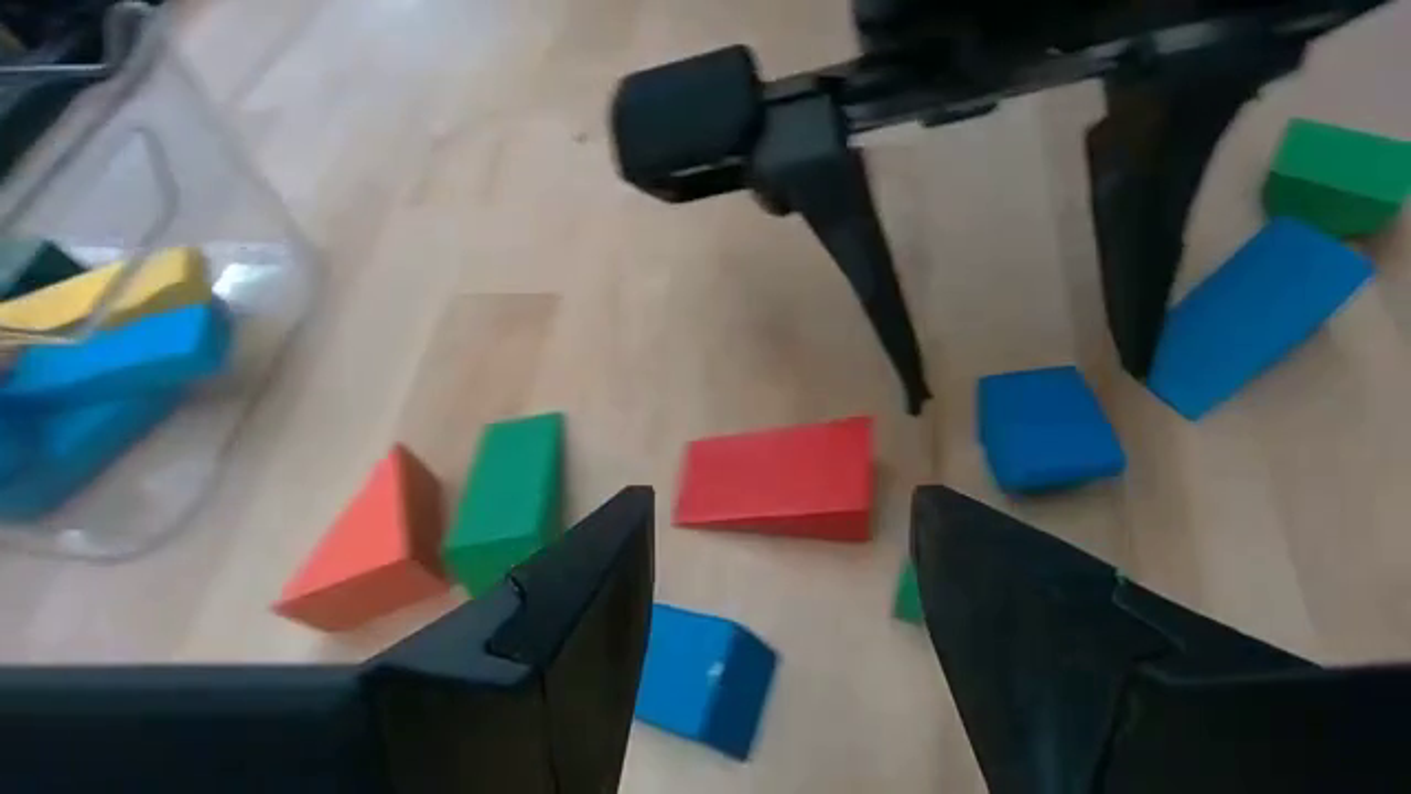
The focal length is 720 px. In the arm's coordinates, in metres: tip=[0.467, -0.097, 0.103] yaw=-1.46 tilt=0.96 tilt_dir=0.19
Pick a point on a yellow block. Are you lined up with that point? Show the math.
Yellow block: at (168, 285)
Spot straight below the gripper: (792, 690)
Offset right in the picture ≈ -0.232 m
Offset up in the picture ≈ 0.148 m
Picture right, in the arm's axes = (cos(yaw), sin(yaw)) = (cos(-1.46), sin(-1.46)) = (0.111, -0.994)
Picture up, in the arm's axes = (-sin(yaw), cos(yaw)) = (0.994, 0.111)
Move = offset right × picture right + offset up × picture up = -0.232 × (0.111, -0.994) + 0.148 × (0.994, 0.111) = (0.121, 0.247) m
Target = tip + move = (0.467, -0.097) + (0.121, 0.247) = (0.588, 0.150) m
Distance to move = √(0.121² + 0.247²) = 0.275 m
Lined up (within 0.02 m)? 0.275 ≥ 0.02, so no
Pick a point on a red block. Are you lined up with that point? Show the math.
Red block: at (772, 481)
Spot straight below the gripper: (792, 690)
Offset right in the picture ≈ -0.002 m
Offset up in the picture ≈ 0.055 m
Picture right, in the arm's axes = (cos(yaw), sin(yaw)) = (cos(-1.46), sin(-1.46)) = (0.111, -0.994)
Picture up, in the arm's axes = (-sin(yaw), cos(yaw)) = (0.994, 0.111)
Move = offset right × picture right + offset up × picture up = -0.002 × (0.111, -0.994) + 0.055 × (0.994, 0.111) = (0.054, 0.008) m
Target = tip + move = (0.467, -0.097) + (0.054, 0.008) = (0.521, -0.089) m
Distance to move = √(0.054² + 0.008²) = 0.055 m
Lined up (within 0.02 m)? 0.055 ≥ 0.02, so no
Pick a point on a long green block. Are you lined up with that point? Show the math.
Long green block: at (508, 521)
Spot straight below the gripper: (792, 690)
Offset right in the picture ≈ -0.079 m
Offset up in the picture ≈ 0.043 m
Picture right, in the arm's axes = (cos(yaw), sin(yaw)) = (cos(-1.46), sin(-1.46)) = (0.111, -0.994)
Picture up, in the arm's axes = (-sin(yaw), cos(yaw)) = (0.994, 0.111)
Move = offset right × picture right + offset up × picture up = -0.079 × (0.111, -0.994) + 0.043 × (0.994, 0.111) = (0.034, 0.083) m
Target = tip + move = (0.467, -0.097) + (0.034, 0.083) = (0.501, -0.014) m
Distance to move = √(0.034² + 0.083²) = 0.090 m
Lined up (within 0.02 m)? 0.090 ≥ 0.02, so no
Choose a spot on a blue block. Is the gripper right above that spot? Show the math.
Blue block: at (1290, 276)
Spot straight below the gripper: (792, 690)
Offset right in the picture ≈ 0.157 m
Offset up in the picture ≈ 0.106 m
Picture right, in the arm's axes = (cos(yaw), sin(yaw)) = (cos(-1.46), sin(-1.46)) = (0.111, -0.994)
Picture up, in the arm's axes = (-sin(yaw), cos(yaw)) = (0.994, 0.111)
Move = offset right × picture right + offset up × picture up = 0.157 × (0.111, -0.994) + 0.106 × (0.994, 0.111) = (0.123, -0.144) m
Target = tip + move = (0.467, -0.097) + (0.123, -0.144) = (0.590, -0.241) m
Distance to move = √(0.123² + (-0.144)²) = 0.189 m
Lined up (within 0.02 m)? 0.189 ≥ 0.02, so no
